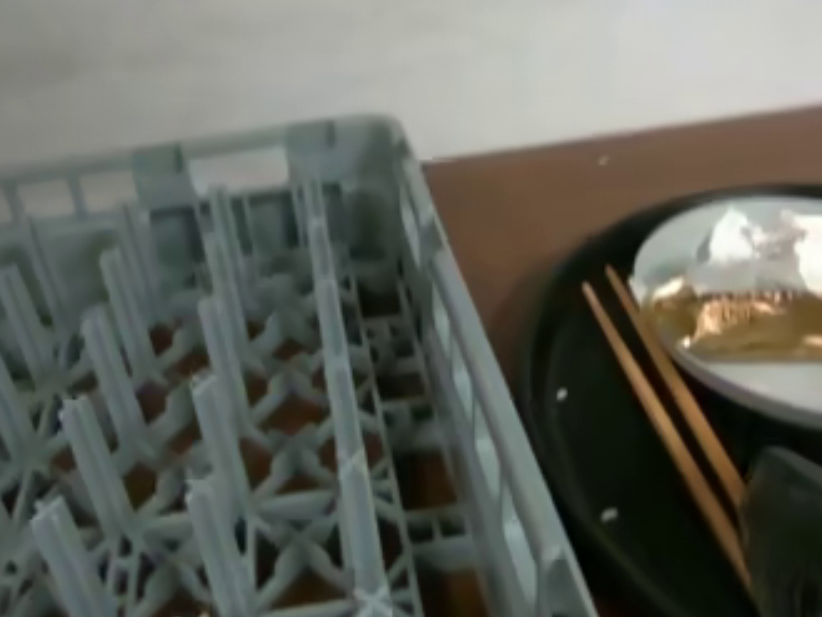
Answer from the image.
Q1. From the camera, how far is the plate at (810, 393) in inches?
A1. Measured from the camera, the plate at (810, 393) is 15.5 in away.

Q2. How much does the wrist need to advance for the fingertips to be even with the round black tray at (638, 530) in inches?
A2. The gripper's remaining advance to be level with the round black tray at (638, 530) is 7.0 in.

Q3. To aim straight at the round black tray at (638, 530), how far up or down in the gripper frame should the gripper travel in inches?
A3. Seen from the wrist camera, the round black tray at (638, 530) sits off the gripper axis vertically, at 7.9 in down.

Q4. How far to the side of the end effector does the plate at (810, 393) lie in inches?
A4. Lining my fingers up with the plate at (810, 393) takes a sideways move of 8.8 in to the right.

